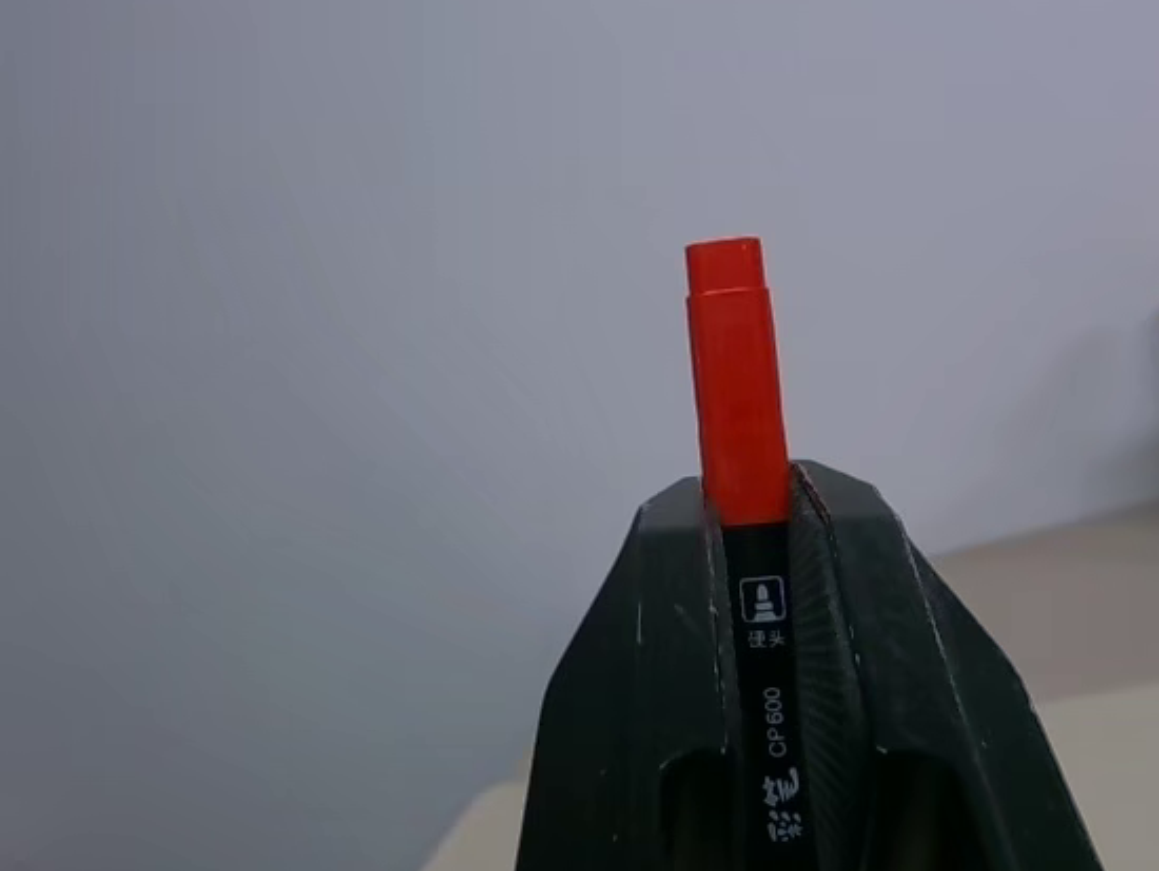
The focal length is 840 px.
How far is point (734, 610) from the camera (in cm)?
8.6
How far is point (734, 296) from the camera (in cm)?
9.8
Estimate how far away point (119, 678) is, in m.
0.864
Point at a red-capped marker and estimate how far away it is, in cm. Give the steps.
Pixel: (734, 370)
Endpoints: (721, 242), (751, 523)
Apparent size = √((751 - 721)² + (523 - 242)²) = 283 px
True size ≈ 3.4 cm
Depth = focal length · true size / apparent size = 840 · 3.4 / 283 = 10.1 cm
